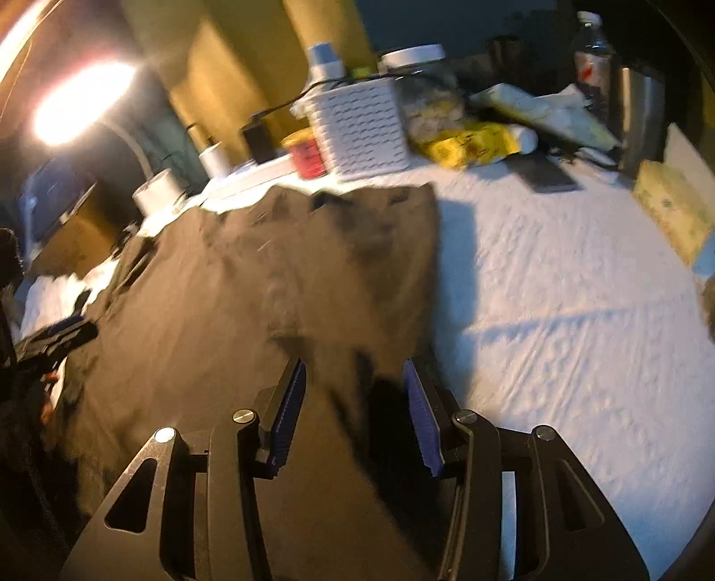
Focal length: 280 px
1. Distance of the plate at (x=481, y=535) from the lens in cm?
plate not found
2. How far away from the viewer does the point at (x=575, y=302) sit in cm?
14.0 cm
3. Is there a white textured cloth in view?
yes
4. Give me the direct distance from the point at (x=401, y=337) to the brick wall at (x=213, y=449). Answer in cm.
not in view
